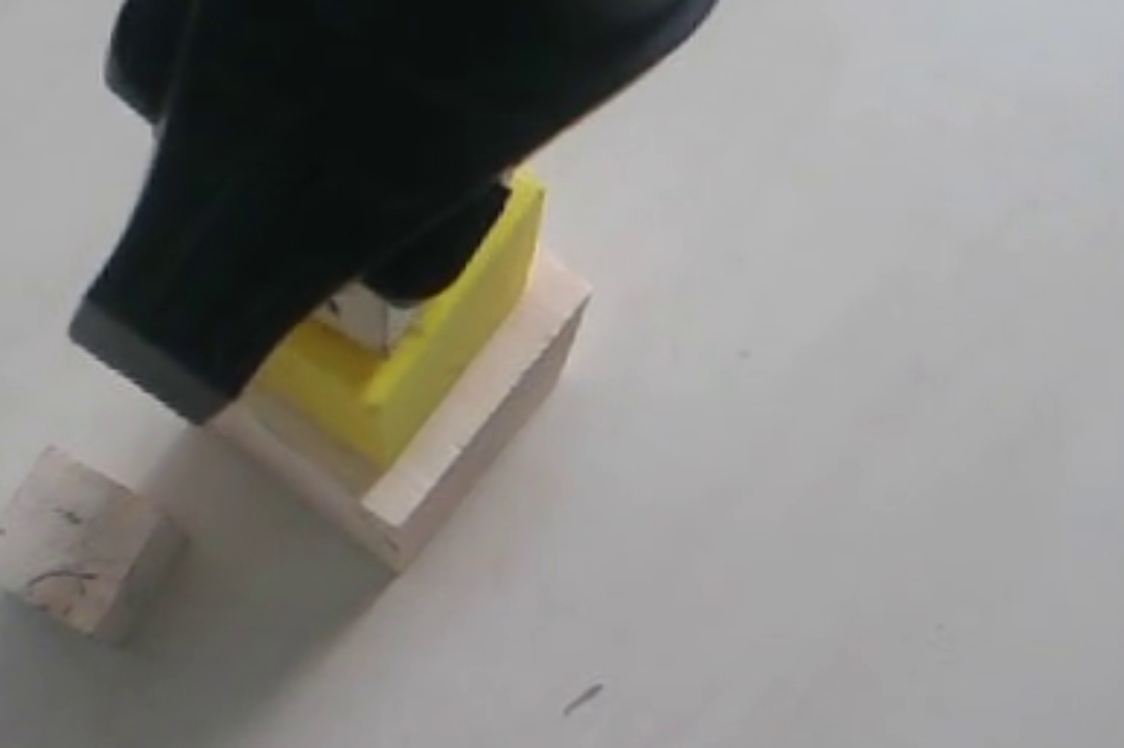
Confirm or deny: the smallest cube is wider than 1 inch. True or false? true
